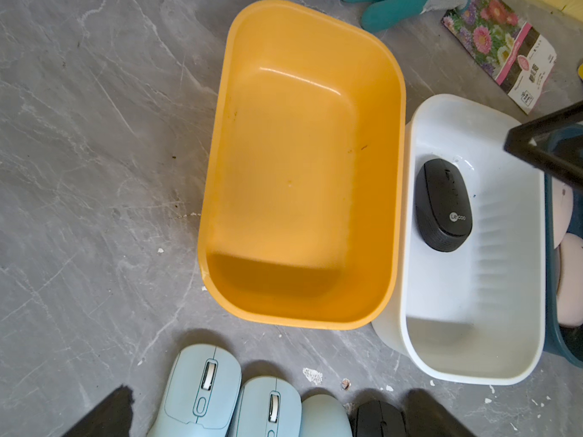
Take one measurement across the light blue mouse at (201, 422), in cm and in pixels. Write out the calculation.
True size ≈ 5.4 cm
Opposite edges: (160, 407), (226, 432)
Size in the image = √((226 - 160)² + (432 - 407)²) = 71 px
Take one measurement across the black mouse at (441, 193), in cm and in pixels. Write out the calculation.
True size ≈ 9.4 cm
Opposite edges: (438, 158), (447, 251)
Size in the image = √((447 - 438)² + (251 - 158)²) = 93 px
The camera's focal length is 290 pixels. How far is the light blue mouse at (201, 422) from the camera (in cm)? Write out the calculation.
Depth = focal length · true size / size in the image = 290 · 5.4 / 71 = 22.1 cm
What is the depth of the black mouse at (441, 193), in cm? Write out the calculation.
Depth = focal length · true size / size in the image = 290 · 9.4 / 93 = 29.3 cm
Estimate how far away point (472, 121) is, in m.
0.289
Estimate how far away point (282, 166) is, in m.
0.287
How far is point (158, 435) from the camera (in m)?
0.212
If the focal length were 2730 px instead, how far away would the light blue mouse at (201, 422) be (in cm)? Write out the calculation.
Depth = focal length · true size / size in the image = 2730 · 5.4 / 71 = 207.6 cm
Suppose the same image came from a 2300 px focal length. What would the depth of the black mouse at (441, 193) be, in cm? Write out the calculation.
Depth = focal length · true size / size in the image = 2300 · 9.4 / 93 = 232.5 cm
